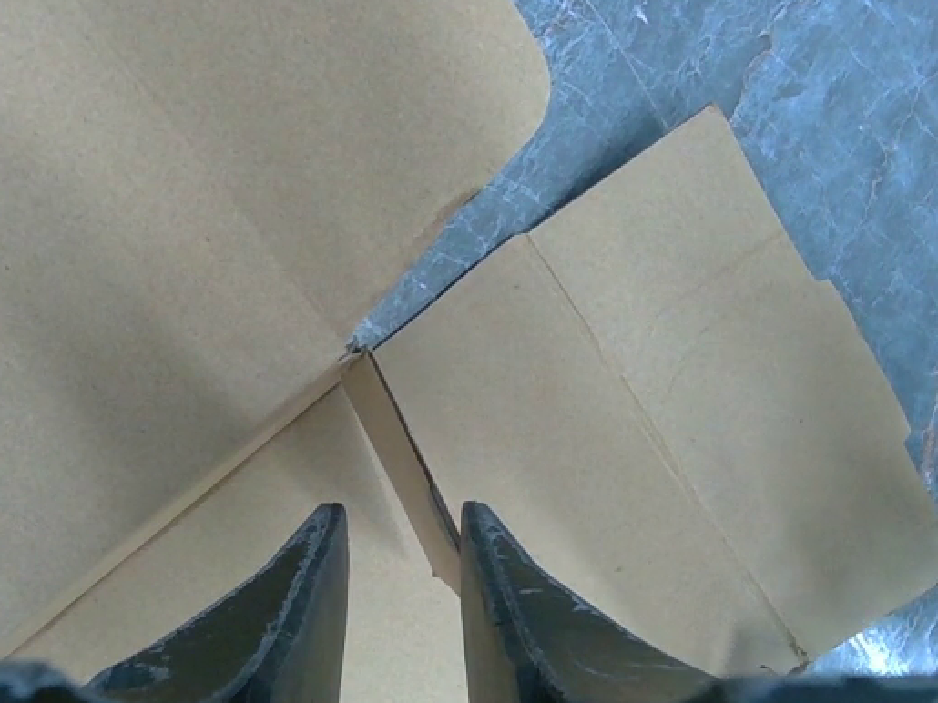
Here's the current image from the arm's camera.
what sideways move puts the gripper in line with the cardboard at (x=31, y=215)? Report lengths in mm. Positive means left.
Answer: 84
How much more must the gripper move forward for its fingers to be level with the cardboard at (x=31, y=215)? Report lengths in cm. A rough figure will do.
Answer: 7
